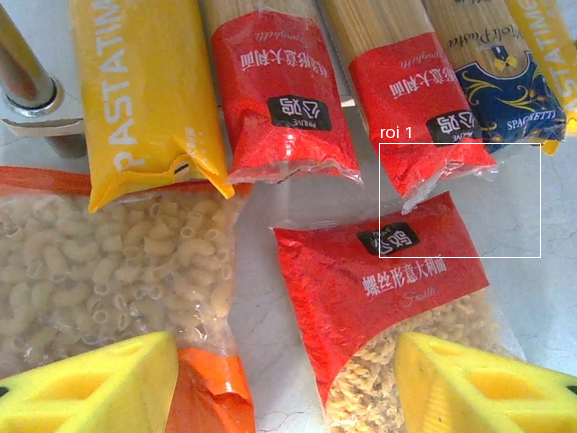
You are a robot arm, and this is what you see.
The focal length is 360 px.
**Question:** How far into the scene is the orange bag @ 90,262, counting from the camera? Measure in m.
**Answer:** 0.203m

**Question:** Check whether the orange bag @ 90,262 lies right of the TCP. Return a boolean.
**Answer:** false

